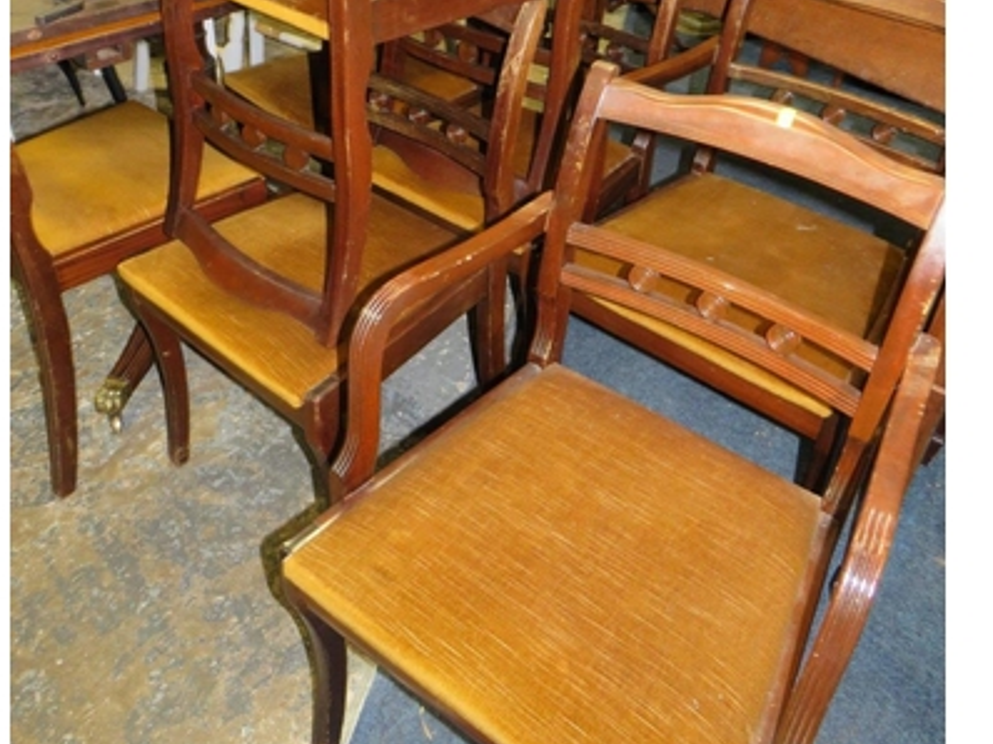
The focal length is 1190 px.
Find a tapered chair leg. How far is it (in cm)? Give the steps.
Position in the image: (170, 380)
Edges: (148, 303), (185, 460)
Span in the image = √((185 - 148)² + (460 - 303)²) = 161 px
Physical span ≈ 25.1 cm
Distance = focal length × physical span / span in the image = 1190 × 25.1 / 161 = 185.5 cm
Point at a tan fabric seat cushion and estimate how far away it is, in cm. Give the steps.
Position in the image: (288, 255)
Edges: (170, 318), (447, 233)
Span in the image = √((447 - 170)² + (318 - 233)²) = 290 px
Physical span ≈ 41.0 cm
Distance = focal length × physical span / span in the image = 1190 × 41.0 / 290 = 168.2 cm
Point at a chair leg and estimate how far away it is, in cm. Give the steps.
Position in the image: (53, 378)
Edges: (28, 265), (68, 495)
Span in the image = √((68 - 28)² + (495 - 265)²) = 233 px
Physical span ≈ 34.9 cm
Distance = focal length × physical span / span in the image = 1190 × 34.9 / 233 = 178.2 cm
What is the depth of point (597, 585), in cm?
130.4
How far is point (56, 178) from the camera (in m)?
1.882
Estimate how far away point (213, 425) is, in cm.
204.1
